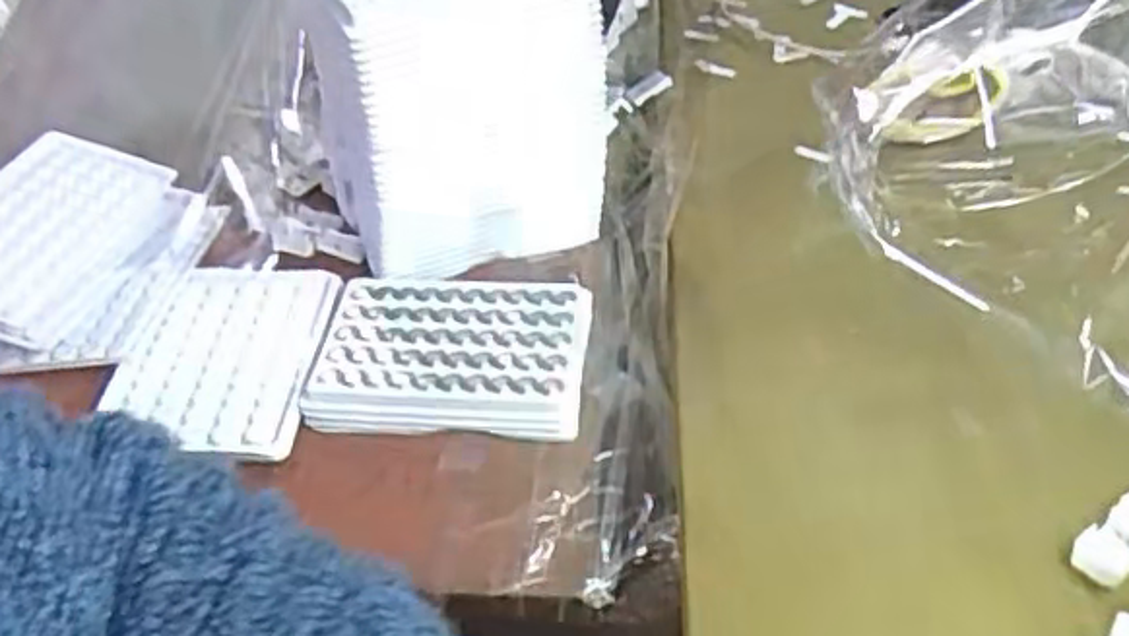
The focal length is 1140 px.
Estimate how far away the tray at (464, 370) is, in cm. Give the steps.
Edges: (316, 357), (584, 368)
Physical size: about 13.0 cm
Apparent size = sqrt((584 - 316)^2 + (368 - 357)^2) = 268 px
Distance = focal length * physical size / apparent size = 1140 * 13.0 / 268 = 55.3 cm
